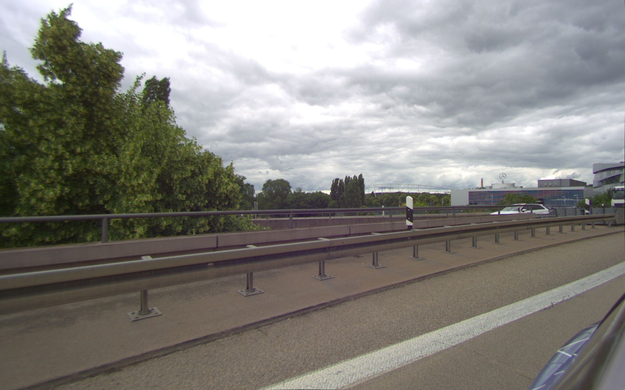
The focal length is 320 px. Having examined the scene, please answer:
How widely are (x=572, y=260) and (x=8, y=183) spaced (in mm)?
12202

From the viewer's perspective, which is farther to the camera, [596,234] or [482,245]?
[596,234]

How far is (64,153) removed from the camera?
650cm

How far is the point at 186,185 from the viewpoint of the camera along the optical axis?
810 centimetres

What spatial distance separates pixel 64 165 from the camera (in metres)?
6.46

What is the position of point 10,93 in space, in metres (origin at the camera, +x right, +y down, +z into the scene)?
(-6.00, -1.90, 6.52)

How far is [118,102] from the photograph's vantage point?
774 centimetres

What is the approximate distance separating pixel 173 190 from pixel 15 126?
125 inches

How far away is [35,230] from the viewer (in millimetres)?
6414

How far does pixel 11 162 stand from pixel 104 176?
5.20 ft

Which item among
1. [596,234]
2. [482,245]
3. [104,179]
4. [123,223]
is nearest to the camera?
[123,223]

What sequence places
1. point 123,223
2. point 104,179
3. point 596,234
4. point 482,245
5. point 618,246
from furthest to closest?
point 596,234
point 618,246
point 482,245
point 104,179
point 123,223

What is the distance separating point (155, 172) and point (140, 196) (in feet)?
6.14

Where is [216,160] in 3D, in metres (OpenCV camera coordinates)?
(-2.50, -0.80, 8.75)

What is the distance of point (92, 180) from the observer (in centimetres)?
669

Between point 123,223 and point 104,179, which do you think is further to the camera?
point 104,179

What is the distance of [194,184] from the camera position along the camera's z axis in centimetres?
822

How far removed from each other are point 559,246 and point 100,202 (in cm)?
1200

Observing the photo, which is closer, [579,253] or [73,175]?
[73,175]

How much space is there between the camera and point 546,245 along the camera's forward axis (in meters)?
9.06

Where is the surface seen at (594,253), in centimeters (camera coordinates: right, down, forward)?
(724, 152, 819)

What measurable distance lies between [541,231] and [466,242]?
17.1 ft

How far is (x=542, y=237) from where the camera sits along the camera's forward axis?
410 inches
